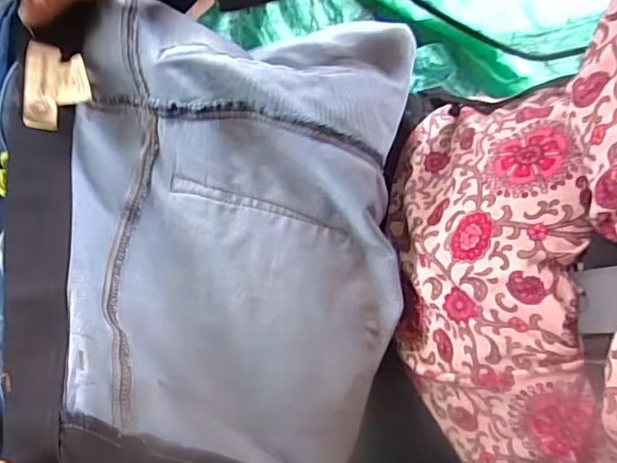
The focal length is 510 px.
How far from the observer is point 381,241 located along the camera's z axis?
37.7 centimetres

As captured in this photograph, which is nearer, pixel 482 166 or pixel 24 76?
pixel 24 76

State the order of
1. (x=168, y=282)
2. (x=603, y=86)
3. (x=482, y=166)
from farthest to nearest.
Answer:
(x=482, y=166), (x=168, y=282), (x=603, y=86)

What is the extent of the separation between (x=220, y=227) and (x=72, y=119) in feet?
0.433

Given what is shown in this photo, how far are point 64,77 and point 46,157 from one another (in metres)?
0.060

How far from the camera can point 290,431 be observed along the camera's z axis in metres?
0.343

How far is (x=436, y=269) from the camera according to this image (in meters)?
0.369

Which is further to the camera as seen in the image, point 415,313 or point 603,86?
point 415,313

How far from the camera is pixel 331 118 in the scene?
1.180ft

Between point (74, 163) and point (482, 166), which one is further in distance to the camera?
point (482, 166)

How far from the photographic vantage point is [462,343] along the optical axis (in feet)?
1.153

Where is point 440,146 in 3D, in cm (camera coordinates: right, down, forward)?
(10.2, -6.8, 45.7)

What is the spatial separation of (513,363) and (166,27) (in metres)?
0.319

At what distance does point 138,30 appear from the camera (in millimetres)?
349

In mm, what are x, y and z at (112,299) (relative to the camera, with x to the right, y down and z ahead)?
(-134, 47, 326)

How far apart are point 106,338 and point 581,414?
0.283m

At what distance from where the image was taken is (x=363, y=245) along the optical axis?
0.382 m

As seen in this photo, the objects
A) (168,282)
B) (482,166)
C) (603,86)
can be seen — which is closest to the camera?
(603,86)

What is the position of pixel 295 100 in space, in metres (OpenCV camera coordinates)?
(-0.012, -0.086, 0.349)

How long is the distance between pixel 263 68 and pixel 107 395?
23.9 cm

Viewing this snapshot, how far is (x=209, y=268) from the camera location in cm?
35.1

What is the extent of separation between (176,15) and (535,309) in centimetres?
30.9

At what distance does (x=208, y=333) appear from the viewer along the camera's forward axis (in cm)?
34.5
